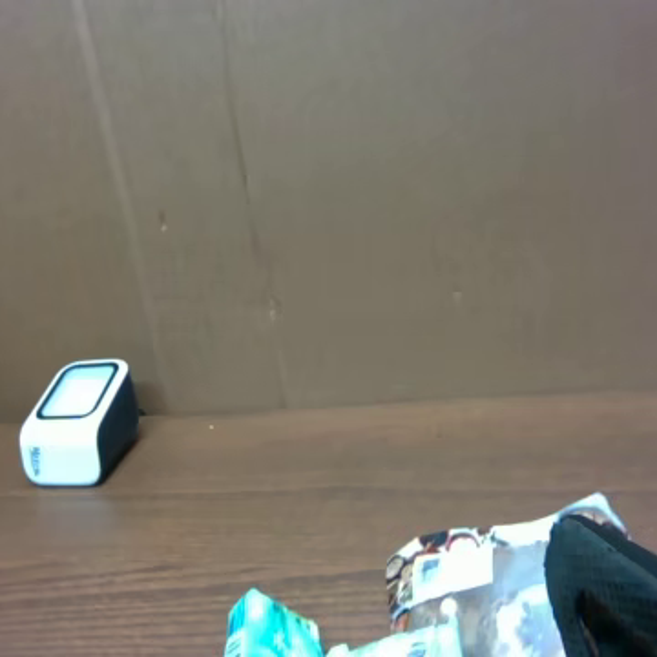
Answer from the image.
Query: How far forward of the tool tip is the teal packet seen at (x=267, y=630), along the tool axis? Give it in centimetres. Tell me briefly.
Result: 14.7 cm more.
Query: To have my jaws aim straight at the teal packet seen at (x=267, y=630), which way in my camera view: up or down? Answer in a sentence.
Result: Shift down, then it points at the teal packet seen at (x=267, y=630).
